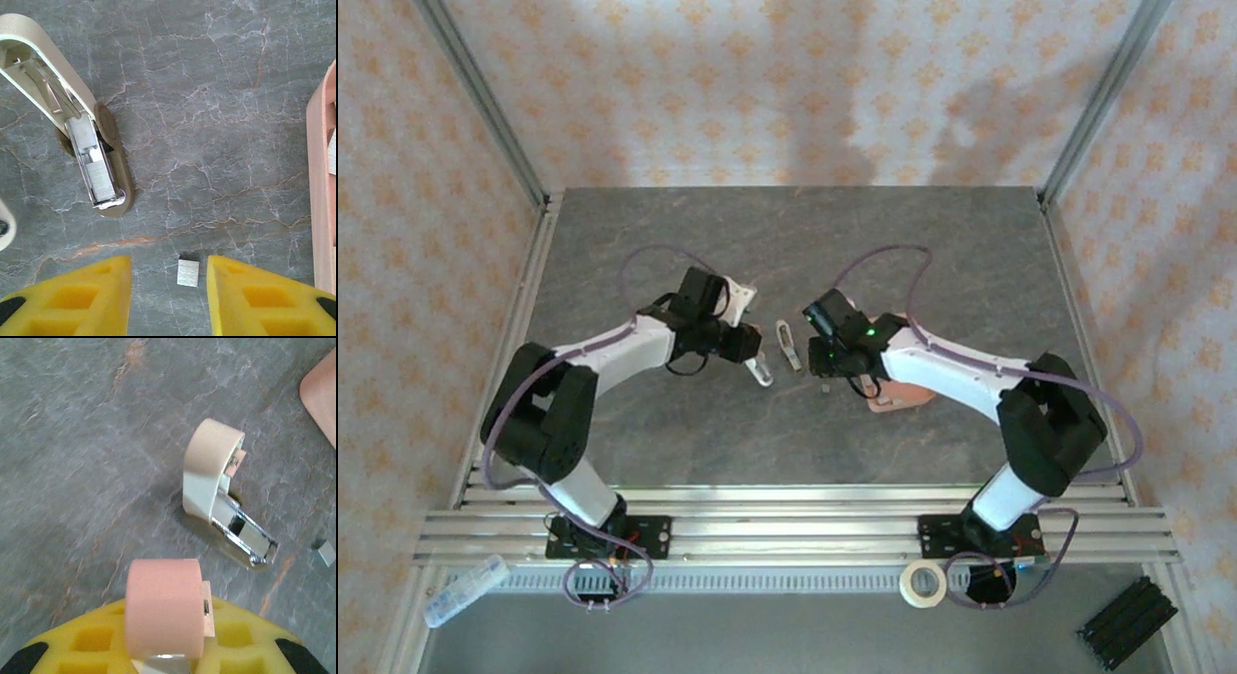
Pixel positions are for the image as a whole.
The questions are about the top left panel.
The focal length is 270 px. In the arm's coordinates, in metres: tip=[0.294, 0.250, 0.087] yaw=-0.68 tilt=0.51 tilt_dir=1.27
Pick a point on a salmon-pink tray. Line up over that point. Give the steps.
Salmon-pink tray: at (314, 175)
Spot straight below the gripper: (193, 227)
Offset right in the image ≈ 0.062 m
Offset up in the image ≈ 0.030 m
Image right, in the arm's axes = (cos(yaw), sin(yaw)) = (cos(-0.68), sin(-0.68)) = (0.778, -0.629)
Image up, in the arm's axes = (-sin(yaw), cos(yaw)) = (0.629, 0.778)
Move = offset right * image right + offset up * image up = 0.062 * (0.778, -0.629) + 0.030 * (0.629, 0.778) = (0.067, -0.016) m
Target = tip + move = (0.294, 0.250) + (0.067, -0.016) = (0.361, 0.234) m
Distance to move = sqrt(0.067^2 + (-0.016)^2) = 0.069 m
Lined up to begin with (within 0.02 m)? 0.069 >= 0.02, so no
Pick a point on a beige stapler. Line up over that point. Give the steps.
Beige stapler: at (57, 98)
Spot straight below the gripper: (193, 227)
Offset right in the image ≈ -0.066 m
Offset up in the image ≈ 0.072 m
Image right, in the arm's axes = (cos(yaw), sin(yaw)) = (cos(-0.68), sin(-0.68)) = (0.778, -0.629)
Image up, in the arm's axes = (-sin(yaw), cos(yaw)) = (0.629, 0.778)
Move = offset right * image right + offset up * image up = -0.066 * (0.778, -0.629) + 0.072 * (0.629, 0.778) = (-0.006, 0.098) m
Target = tip + move = (0.294, 0.250) + (-0.006, 0.098) = (0.288, 0.348) m
Distance to move = sqrt((-0.006)^2 + 0.098^2) = 0.098 m
Lined up to begin with (within 0.02 m)? 0.098 >= 0.02, so no
